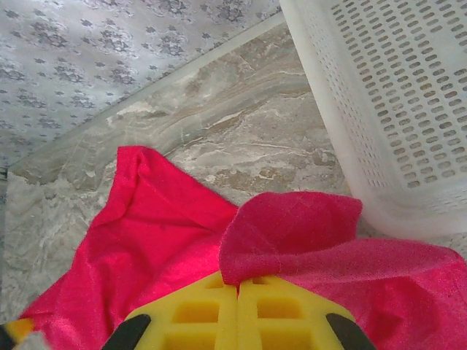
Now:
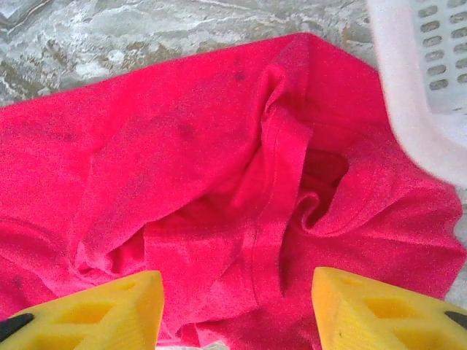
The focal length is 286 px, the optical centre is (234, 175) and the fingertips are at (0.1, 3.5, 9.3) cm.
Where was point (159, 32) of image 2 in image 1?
[236, 163]
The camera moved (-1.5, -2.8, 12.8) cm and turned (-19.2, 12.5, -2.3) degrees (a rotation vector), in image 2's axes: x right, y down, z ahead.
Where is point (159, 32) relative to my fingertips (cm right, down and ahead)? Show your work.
In image 1: (236, 163)
Lens distortion: small
With the camera's turn undone = (236, 163) rotated by (19.2, -12.5, 2.3) degrees = (172, 59)
Parallax in y = 59 - 32 = 27 px
Pixels from centre = 59 - 175 = -116 px
Depth = (focal length * move down - pixels from centre * move ahead) / parallax = (286 * (-2.8) - (-116) * 12.8) / 27 = (-800.8 - (-1484.8)) / 27 = 684 / 27 = 25.3 cm
Right of the camera ≈ -6.8 cm
Down from the camera ≈ -12.8 cm
From the fingertips = (right, down, depth) - fingertips = (-6.8, -12.8, 25.3) - (0.1, 3.5, 9.3) = (-6.9, -16.3, 16.0) cm
Between the fingers? no
